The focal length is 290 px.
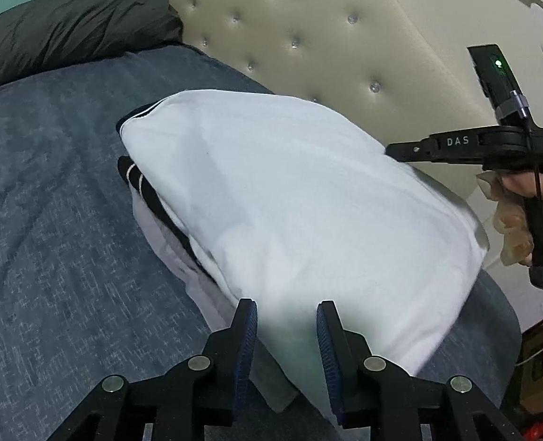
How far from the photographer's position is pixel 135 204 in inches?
12.55

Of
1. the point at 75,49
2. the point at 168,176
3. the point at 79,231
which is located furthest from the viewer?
the point at 75,49

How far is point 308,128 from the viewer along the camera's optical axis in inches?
9.57

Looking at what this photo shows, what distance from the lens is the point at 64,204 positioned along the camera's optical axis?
0.982 ft

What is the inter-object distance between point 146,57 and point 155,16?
0.134 meters

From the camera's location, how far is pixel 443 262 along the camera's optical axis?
0.162 metres

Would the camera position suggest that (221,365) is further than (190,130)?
No

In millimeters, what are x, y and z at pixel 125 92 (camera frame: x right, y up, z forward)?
(-305, 264, 499)

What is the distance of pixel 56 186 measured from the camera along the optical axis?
31.3cm

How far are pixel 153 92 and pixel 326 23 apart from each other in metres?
0.369

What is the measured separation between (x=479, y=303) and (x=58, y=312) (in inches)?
22.38

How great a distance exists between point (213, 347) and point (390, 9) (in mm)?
540

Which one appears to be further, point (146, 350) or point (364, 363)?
point (146, 350)

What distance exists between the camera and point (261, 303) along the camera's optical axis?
135 mm

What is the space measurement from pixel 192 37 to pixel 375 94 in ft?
1.855

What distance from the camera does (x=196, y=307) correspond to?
0.883 ft

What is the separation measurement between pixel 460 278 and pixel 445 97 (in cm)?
36.5

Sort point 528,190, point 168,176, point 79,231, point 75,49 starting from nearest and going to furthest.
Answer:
point 528,190, point 168,176, point 79,231, point 75,49

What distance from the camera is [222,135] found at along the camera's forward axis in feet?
0.758

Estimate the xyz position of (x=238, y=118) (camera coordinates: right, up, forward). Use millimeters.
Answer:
(-30, 92, 249)

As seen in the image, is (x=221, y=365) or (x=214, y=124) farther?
(x=214, y=124)

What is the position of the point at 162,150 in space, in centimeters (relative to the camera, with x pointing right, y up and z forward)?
(-9.6, 6.1, 23.5)

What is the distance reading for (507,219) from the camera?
0.146m
